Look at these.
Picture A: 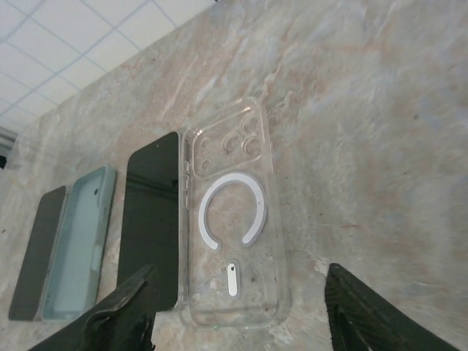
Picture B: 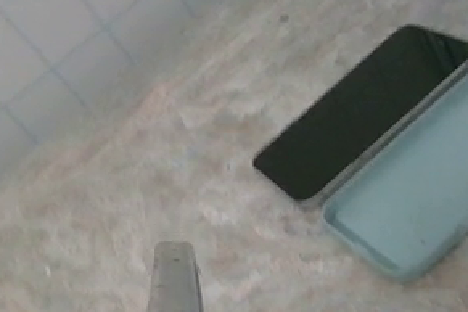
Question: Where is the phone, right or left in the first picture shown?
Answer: Left.

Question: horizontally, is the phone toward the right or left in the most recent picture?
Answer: Right.

